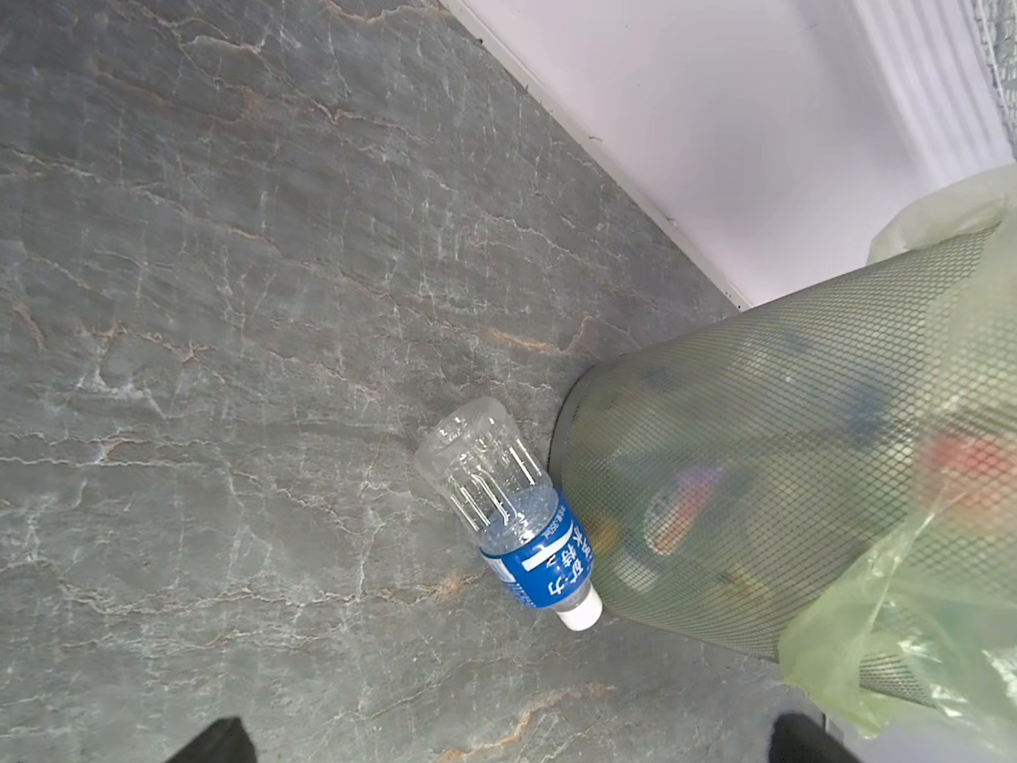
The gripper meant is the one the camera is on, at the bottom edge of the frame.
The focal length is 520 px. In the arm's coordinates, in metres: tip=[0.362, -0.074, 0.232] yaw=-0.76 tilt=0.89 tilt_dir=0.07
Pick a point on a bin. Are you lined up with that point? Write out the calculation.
Bin: at (793, 478)
Going straight down, the gripper lands at: (221, 615)
Error right in the picture ≈ 0.210 m
Error up in the picture ≈ 0.061 m
Picture right, in the arm's axes = (cos(yaw), sin(yaw)) = (cos(-0.76), sin(-0.76)) = (0.725, -0.689)
Picture up, in the arm's axes = (-sin(yaw), cos(yaw)) = (0.689, 0.725)
Move = error right × picture right + error up × picture up = 0.210 × (0.725, -0.689) + 0.061 × (0.689, 0.725) = (0.194, -0.100) m
New position = tip + move = (0.362, -0.074) + (0.194, -0.100) = (0.556, -0.174) m
Distance to move = √(0.194² + (-0.100)²) = 0.218 m
Lined up (within 0.02 m)? 0.218 ≥ 0.02, so no
